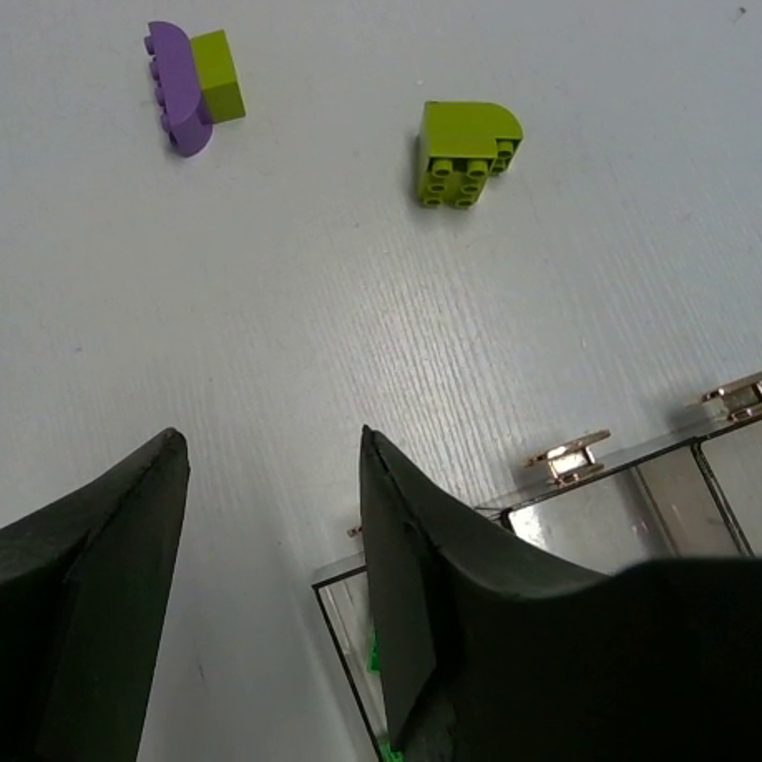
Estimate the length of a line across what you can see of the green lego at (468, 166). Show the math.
Physical size ≈ 5.0 cm
Edges: (467, 208), (472, 104)
Apparent size = √((472 - 467)² + (208 - 104)²) = 104 px
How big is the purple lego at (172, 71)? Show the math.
Physical size ≈ 6.8 cm
Edges: (159, 22), (194, 153)
Apparent size = √((194 - 159)² + (153 - 22)²) = 136 px
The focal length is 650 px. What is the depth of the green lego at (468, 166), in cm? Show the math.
Distance from the camera = focal length · physical size / apparent size = 650 · 5.0 / 104 = 31.2 cm
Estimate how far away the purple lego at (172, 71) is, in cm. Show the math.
Distance from the camera = focal length · physical size / apparent size = 650 · 6.8 / 136 = 32.5 cm
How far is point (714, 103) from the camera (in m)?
0.341
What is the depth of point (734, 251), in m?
0.325
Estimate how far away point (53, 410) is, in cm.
33.4
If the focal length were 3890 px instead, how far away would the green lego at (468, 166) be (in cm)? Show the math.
Distance from the camera = focal length · physical size / apparent size = 3890 · 5.0 / 104 = 187.0 cm
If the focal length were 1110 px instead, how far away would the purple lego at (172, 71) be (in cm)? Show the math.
Distance from the camera = focal length · physical size / apparent size = 1110 · 6.8 / 136 = 55.5 cm
